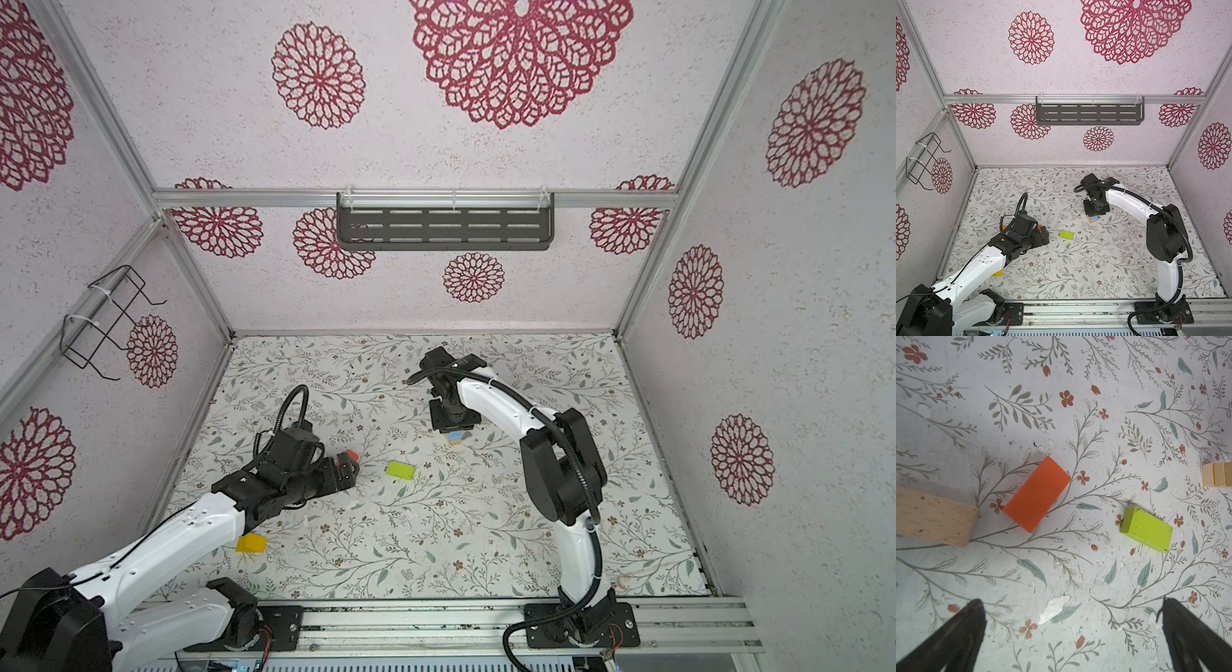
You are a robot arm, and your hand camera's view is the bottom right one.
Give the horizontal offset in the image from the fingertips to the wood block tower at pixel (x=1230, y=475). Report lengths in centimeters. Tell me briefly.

Best guess: 20.1 centimetres right.

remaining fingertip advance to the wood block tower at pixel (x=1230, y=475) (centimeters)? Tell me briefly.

Approx. 16.9 centimetres.

